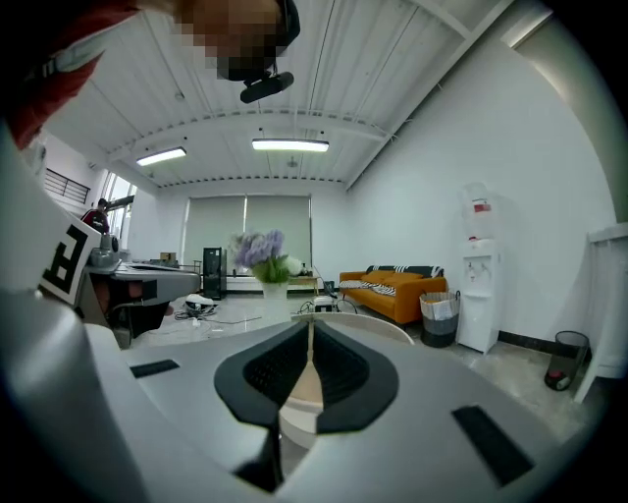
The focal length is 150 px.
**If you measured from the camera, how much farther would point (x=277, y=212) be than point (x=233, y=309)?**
around 1.58 m

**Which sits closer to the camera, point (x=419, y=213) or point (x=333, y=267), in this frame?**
point (x=419, y=213)

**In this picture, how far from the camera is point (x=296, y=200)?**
around 3.69 m

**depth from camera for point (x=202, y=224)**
around 3.28 m

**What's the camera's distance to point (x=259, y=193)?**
around 3.41 m

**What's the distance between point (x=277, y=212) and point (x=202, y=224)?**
around 1.99 m

